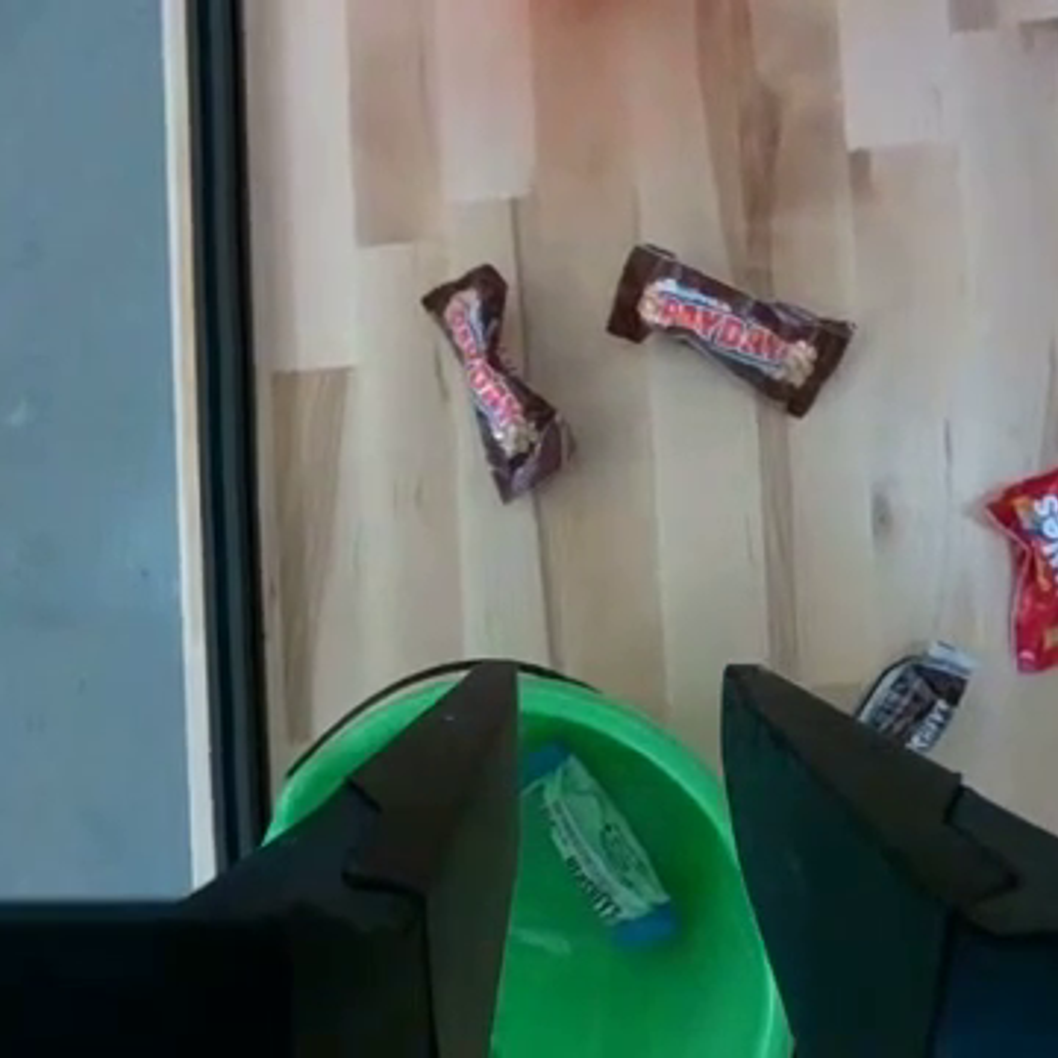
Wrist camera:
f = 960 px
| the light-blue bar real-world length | 89 mm |
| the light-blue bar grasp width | 32 mm |
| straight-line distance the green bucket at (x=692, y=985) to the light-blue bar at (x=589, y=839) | 67 mm |
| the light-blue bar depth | 388 mm |
